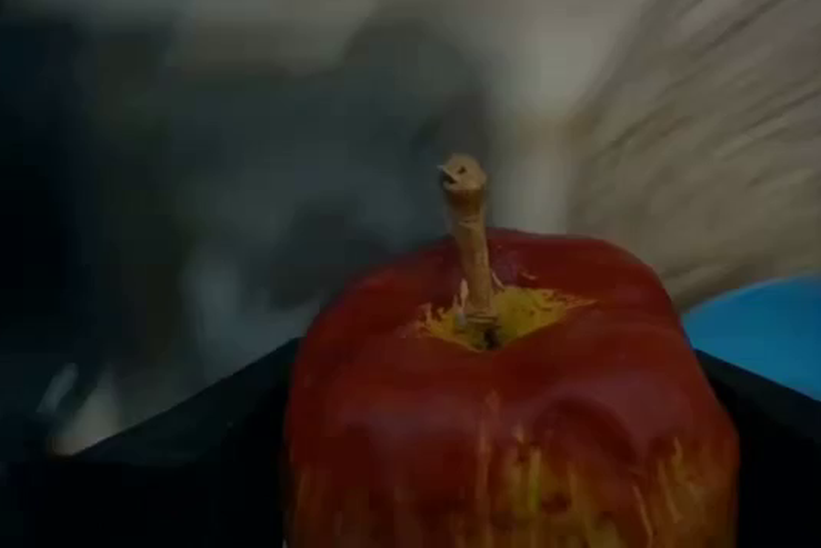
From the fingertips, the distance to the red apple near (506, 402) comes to 48 mm.
